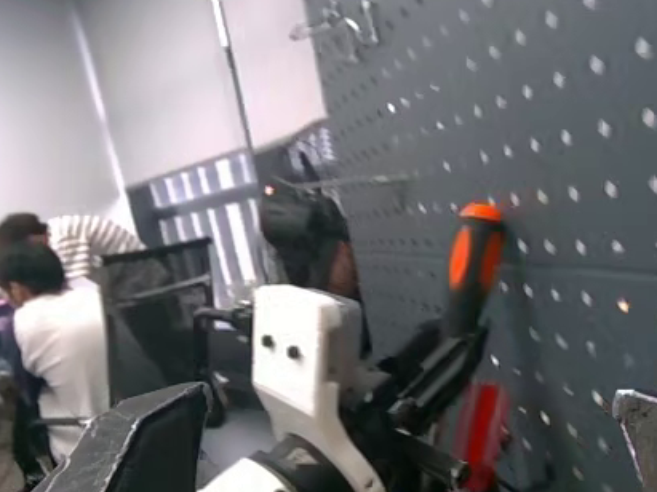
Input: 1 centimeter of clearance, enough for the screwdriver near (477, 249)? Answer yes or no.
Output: no
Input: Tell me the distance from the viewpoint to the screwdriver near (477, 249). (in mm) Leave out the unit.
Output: 369
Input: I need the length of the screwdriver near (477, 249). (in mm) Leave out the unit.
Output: 80
